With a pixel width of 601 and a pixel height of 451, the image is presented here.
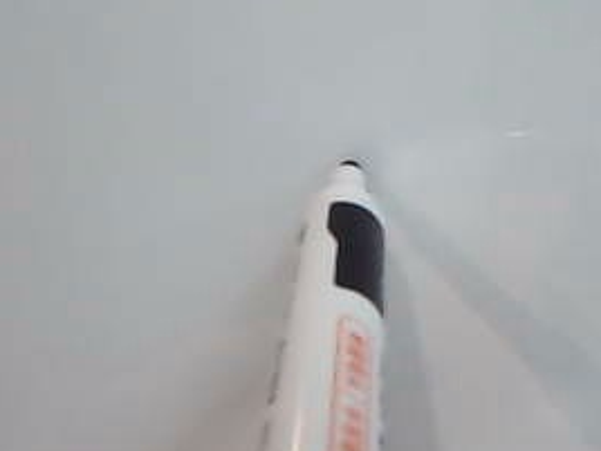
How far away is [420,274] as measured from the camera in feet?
0.651

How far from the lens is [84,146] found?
0.794ft

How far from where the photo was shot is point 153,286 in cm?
24.0

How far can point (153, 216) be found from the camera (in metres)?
0.235

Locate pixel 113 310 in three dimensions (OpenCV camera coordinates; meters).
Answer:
(-0.044, 0.020, 0.248)

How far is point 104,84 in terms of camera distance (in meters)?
0.233

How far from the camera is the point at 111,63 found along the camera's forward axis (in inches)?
9.08

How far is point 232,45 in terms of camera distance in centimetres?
21.0

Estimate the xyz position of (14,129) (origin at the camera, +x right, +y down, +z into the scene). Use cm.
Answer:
(-6.8, -2.3, 25.1)

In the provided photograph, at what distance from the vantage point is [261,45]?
0.674 feet

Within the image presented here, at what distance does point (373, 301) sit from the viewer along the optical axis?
14.5 cm
